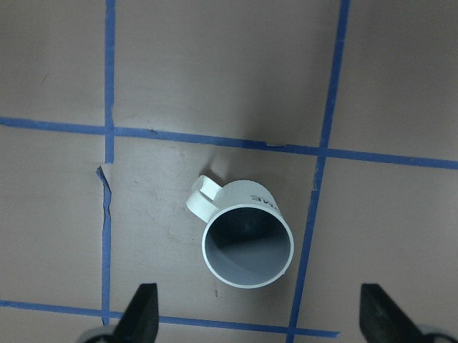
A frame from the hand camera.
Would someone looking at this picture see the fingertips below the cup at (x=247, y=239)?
yes
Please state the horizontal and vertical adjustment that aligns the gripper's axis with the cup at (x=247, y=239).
right 0.5 cm and down 4.8 cm
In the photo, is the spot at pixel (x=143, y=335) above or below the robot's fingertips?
below
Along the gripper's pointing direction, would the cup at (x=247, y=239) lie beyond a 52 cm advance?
no
